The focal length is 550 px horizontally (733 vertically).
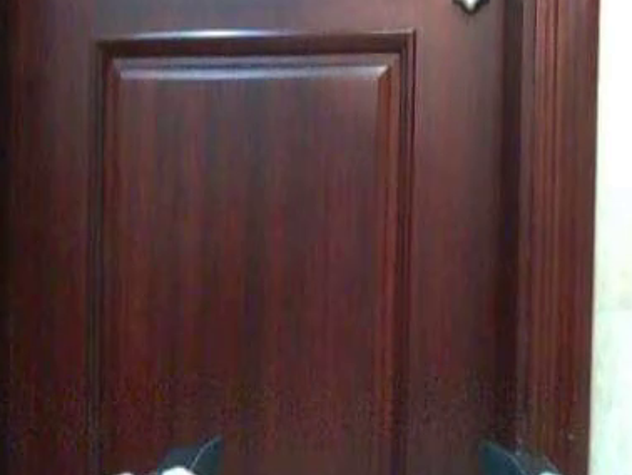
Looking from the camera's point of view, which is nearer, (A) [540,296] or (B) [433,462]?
(A) [540,296]

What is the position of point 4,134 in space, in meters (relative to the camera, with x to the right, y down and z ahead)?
(-0.443, -0.109, 0.787)

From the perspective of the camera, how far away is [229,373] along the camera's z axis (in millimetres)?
765

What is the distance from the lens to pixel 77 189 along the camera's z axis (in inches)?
31.27

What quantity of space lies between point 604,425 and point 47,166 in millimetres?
776

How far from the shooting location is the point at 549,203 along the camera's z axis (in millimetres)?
599

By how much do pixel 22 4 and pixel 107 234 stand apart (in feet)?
0.929

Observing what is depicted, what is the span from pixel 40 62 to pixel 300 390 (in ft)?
1.692

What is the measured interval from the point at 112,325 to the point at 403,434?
16.86 inches

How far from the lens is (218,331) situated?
2.521 ft

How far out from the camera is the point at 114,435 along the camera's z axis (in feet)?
2.572

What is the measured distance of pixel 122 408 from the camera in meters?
0.783

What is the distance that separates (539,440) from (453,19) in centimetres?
41.8

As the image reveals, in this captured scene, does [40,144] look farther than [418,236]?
Yes

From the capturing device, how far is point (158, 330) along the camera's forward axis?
0.778 meters

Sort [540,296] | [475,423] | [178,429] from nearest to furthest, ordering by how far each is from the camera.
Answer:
[540,296], [475,423], [178,429]

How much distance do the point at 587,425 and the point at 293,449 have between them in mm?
376

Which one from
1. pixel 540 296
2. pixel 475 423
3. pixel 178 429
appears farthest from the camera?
pixel 178 429

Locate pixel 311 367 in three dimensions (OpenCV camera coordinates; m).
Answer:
(-0.006, 0.134, 0.751)

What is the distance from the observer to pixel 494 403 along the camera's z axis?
0.702m

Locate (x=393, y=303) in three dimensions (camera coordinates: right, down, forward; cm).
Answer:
(10.6, 6.7, 73.8)

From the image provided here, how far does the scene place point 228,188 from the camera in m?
0.771

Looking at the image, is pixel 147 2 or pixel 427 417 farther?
pixel 147 2
